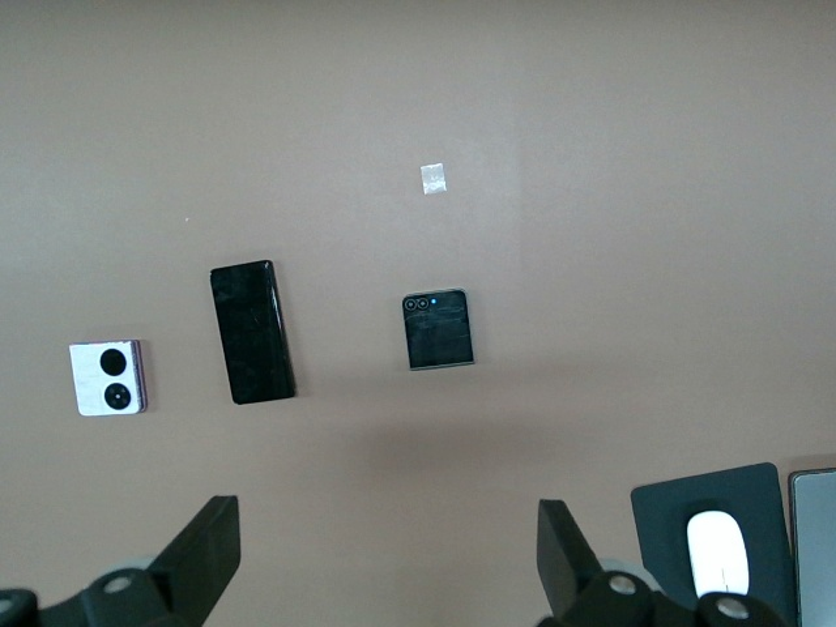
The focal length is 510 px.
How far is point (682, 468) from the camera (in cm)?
56.3
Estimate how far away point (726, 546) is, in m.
0.550
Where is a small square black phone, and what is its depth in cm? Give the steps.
Location: (436, 320)
Edge pixels: (433, 293), (442, 366)
Size in the image = √((442 − 433)² + (366 − 293)²) = 74 px
Actual size ≈ 8.3 cm
Distance from the camera = focal length × actual size ÷ size in the image = 510 × 8.3 ÷ 74 = 57.2 cm
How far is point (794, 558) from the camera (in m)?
0.559
